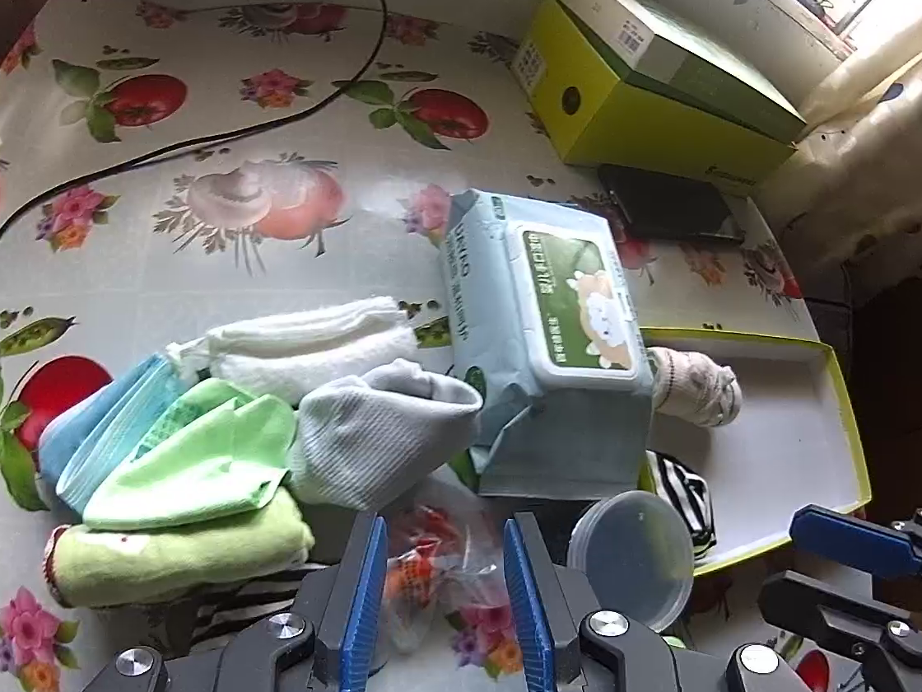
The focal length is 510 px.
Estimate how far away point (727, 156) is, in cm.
40.0
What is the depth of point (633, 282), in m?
0.360
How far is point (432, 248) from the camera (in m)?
0.313
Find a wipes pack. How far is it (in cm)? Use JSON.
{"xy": [542, 317], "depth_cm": 23.5}
